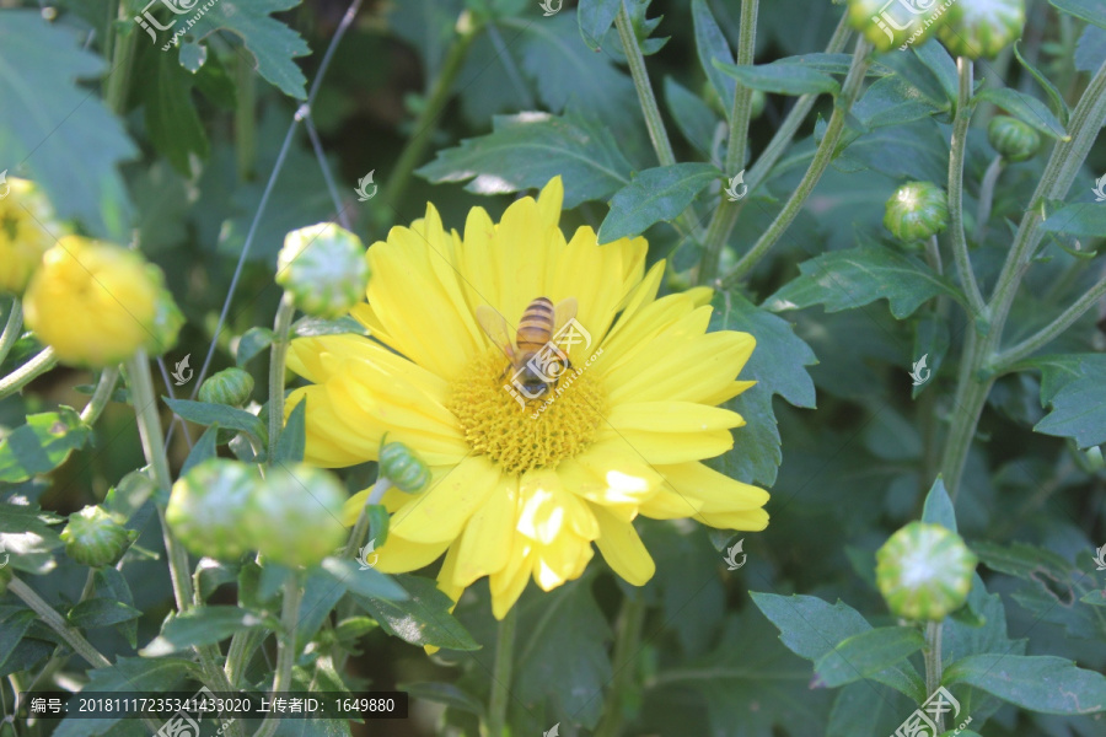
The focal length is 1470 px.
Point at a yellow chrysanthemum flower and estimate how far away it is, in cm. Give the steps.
Location: (509, 444)
Endpoints: (295, 340), (767, 495)
Span in pixels = √((767 − 295)² + (495 − 340)²) = 497 px
Actual span ≈ 5.9 cm
Distance from the camera = focal length × actual span / span in pixels = 1470 × 5.9 / 497 = 17.5 cm
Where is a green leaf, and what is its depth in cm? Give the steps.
Location: (536, 157)
Endpoints: (415, 172), (624, 157)
Span in pixels = √((624 − 415)² + (172 − 157)²) = 210 px
Actual span ≈ 2.8 cm
Distance from the camera = focal length × actual span / span in pixels = 1470 × 2.8 / 210 = 19.6 cm
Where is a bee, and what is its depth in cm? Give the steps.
Location: (531, 343)
Endpoints: (526, 307), (538, 398)
Span in pixels = √((538 − 526)² + (398 − 307)²) = 92 px
Actual span ≈ 1.1 cm
Distance from the camera = focal length × actual span / span in pixels = 1470 × 1.1 / 92 = 17.6 cm
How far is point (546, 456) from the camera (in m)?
0.18
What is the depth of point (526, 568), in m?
0.16
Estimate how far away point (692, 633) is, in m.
0.23
